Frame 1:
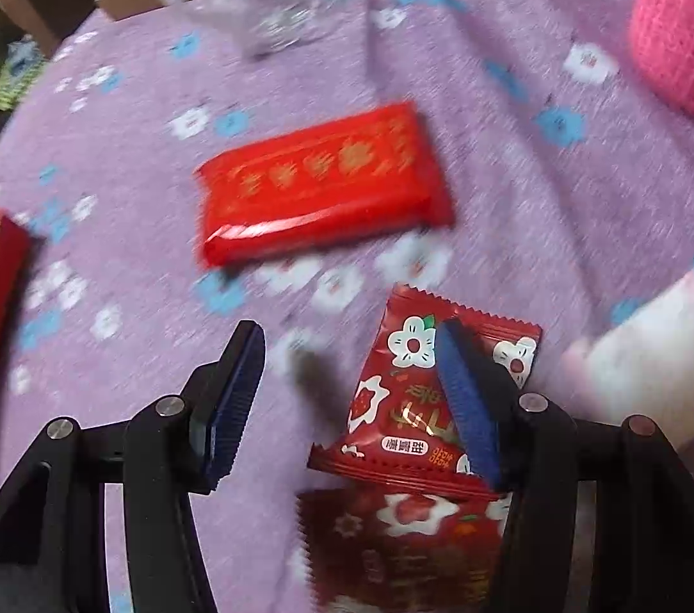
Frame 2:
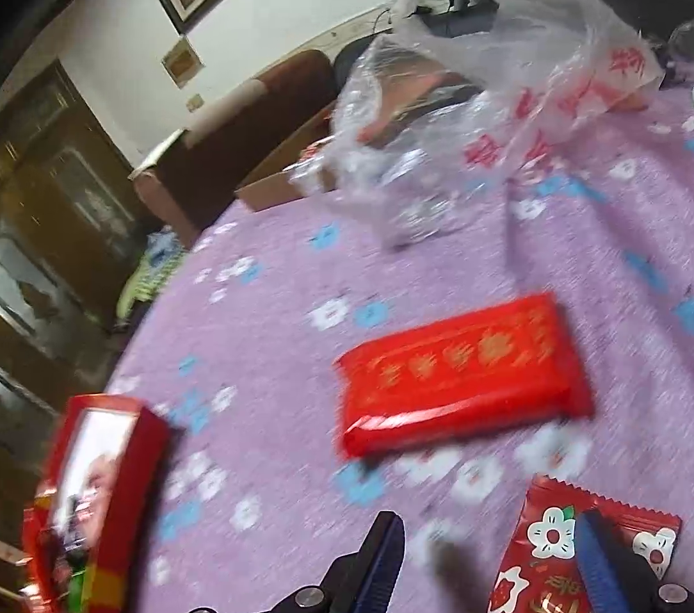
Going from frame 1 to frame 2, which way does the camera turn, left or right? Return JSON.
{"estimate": "left"}
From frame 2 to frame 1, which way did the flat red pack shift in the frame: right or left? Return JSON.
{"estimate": "left"}
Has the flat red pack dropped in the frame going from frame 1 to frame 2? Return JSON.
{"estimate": "yes"}
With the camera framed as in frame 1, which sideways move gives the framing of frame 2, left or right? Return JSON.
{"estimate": "left"}
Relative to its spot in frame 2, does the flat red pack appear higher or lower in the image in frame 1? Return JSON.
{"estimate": "higher"}
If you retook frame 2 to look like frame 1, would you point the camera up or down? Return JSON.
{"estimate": "down"}
